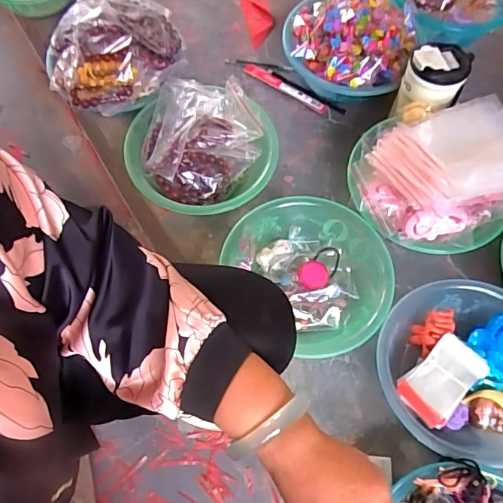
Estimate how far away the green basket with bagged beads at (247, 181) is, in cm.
71.8
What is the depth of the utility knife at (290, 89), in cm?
82.4
